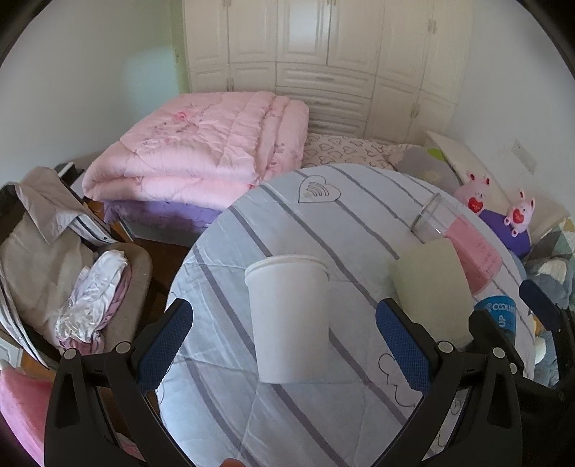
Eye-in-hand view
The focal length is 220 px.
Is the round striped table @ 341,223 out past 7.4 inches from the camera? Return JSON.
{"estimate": true}
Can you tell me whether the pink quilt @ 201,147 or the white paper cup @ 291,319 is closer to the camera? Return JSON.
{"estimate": "white paper cup"}
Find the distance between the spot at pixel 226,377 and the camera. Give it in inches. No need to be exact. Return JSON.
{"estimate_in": 6}
